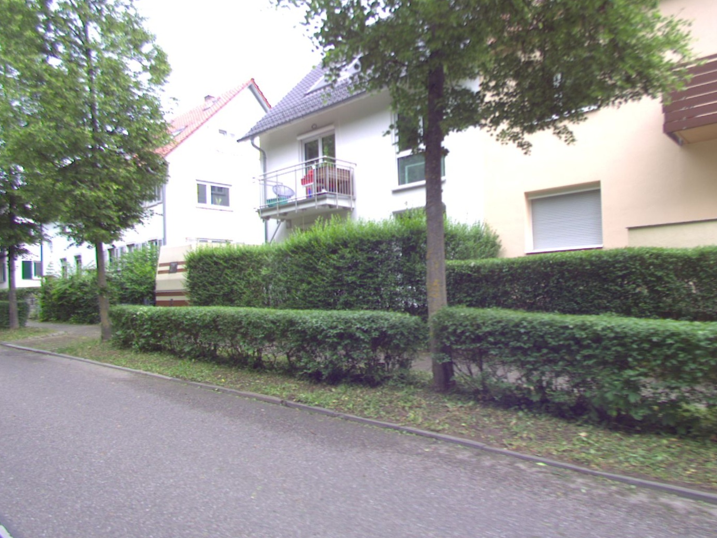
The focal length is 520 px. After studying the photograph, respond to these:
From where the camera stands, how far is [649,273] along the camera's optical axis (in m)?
7.29

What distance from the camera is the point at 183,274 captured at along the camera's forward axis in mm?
18047

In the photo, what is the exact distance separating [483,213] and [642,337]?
8546 mm

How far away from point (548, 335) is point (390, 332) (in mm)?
1927

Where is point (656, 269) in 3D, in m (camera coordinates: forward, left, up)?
(7.18, -4.30, -0.01)

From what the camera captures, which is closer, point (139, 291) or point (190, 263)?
point (190, 263)

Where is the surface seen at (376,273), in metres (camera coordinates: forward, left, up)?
(11.09, -0.39, -0.10)

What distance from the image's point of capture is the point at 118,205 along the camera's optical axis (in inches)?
506

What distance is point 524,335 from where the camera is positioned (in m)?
5.04

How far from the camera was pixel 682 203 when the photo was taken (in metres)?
9.51

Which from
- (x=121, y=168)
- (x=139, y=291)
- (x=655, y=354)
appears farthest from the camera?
(x=139, y=291)

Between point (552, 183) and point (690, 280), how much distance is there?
4614 mm

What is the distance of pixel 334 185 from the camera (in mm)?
15990

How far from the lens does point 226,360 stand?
31.5ft

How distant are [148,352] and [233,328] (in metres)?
3.60

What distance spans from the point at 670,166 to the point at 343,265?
694 centimetres

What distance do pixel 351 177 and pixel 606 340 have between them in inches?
469

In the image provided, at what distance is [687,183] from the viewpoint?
31.1 ft

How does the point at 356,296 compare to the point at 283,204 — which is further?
the point at 283,204

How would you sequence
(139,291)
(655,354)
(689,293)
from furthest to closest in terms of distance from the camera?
(139,291), (689,293), (655,354)

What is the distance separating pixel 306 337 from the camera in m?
7.24

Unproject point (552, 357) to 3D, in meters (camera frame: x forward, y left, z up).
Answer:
(4.98, -1.92, -0.85)

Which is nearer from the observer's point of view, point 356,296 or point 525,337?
point 525,337
